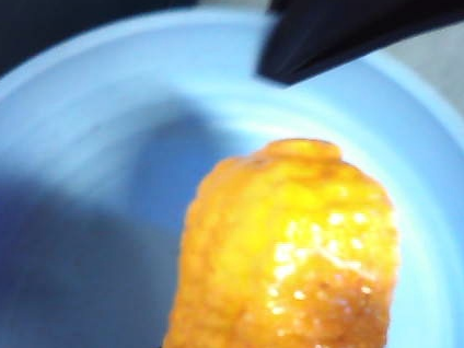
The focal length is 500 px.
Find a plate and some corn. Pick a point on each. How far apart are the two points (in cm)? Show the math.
Plate: at (36, 251), depth ≈ 15.5 cm
Corn: at (277, 328), depth ≈ 8.0 cm
Difference in the image plane ≈ 7.3 cm
Depth difference = 15.5 − 8.0 = 7.5 cm
Straight-line distance = √(difference in the image plane² + depth difference²) = √(7.3² + 7.5²) = 10.5 cm
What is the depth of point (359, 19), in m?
0.101
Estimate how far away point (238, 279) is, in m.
0.083
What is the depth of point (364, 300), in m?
0.086
